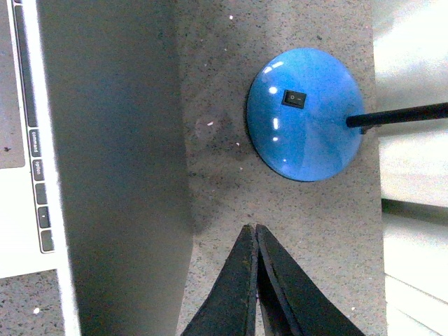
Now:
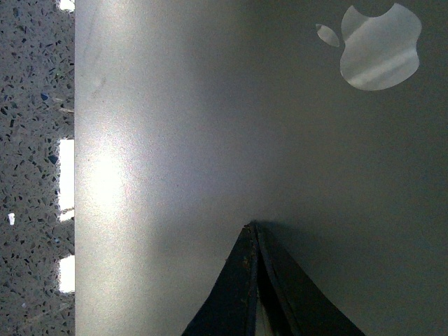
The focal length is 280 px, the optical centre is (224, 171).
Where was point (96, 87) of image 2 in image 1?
out of view
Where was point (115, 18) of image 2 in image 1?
out of view
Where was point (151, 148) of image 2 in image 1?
out of view
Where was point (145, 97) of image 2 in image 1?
out of view
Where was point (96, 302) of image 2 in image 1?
out of view
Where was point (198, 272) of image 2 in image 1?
out of view
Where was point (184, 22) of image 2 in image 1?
out of view
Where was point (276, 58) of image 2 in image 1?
out of view
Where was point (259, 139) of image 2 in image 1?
out of view
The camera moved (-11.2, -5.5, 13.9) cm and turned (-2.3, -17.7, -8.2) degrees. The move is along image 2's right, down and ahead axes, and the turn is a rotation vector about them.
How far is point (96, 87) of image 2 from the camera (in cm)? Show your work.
In image 1: out of view, so can't triangulate
Depth ~ 10.1 cm
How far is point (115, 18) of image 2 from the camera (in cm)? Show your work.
In image 1: out of view, so can't triangulate
Depth ~ 9.9 cm
